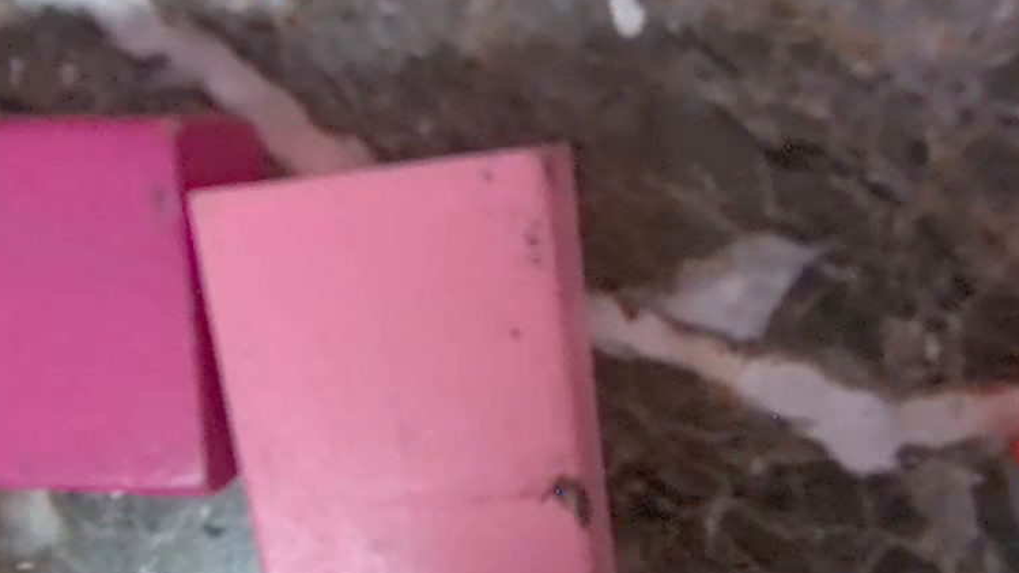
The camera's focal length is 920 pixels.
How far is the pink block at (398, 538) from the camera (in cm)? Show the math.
Actual span ≈ 2.9 cm
Edge pixels: (262, 556), (606, 513)
Span in pixels = √((606 - 262)² + (556 - 513)²) = 347 px
Depth = focal length · actual span / span in pixels = 920 · 2.9 / 347 = 7.7 cm
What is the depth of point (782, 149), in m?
0.081
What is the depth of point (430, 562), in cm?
7.6
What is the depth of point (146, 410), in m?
0.075
